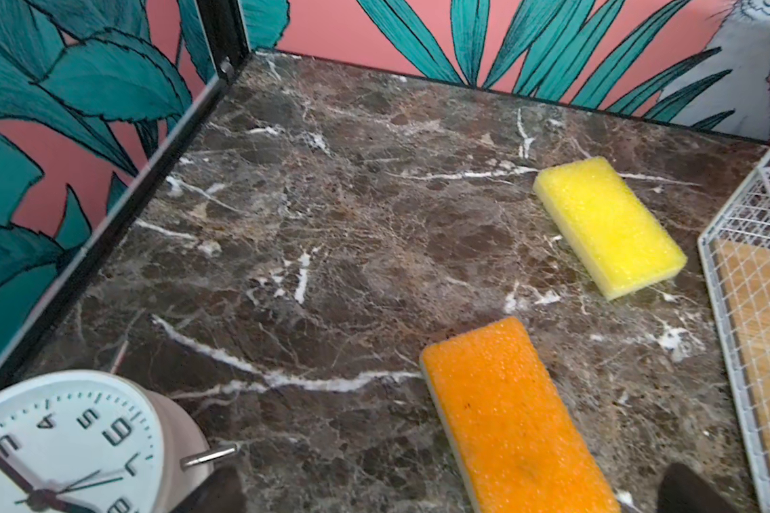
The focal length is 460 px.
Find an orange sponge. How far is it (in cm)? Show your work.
Position in the image: (534, 480)
Edge pixels: (460, 467), (569, 416)
Apparent size = √((569 − 460)² + (467 − 416)²) = 120 px
Real size ≈ 6.8 cm
Depth = focal length × real size / apparent size = 460 × 6.8 / 120 = 26.1 cm
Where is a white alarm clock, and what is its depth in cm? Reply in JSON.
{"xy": [36, 488], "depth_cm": 19.3}
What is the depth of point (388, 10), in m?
0.47
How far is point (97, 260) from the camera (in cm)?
37.0
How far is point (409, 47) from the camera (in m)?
0.50
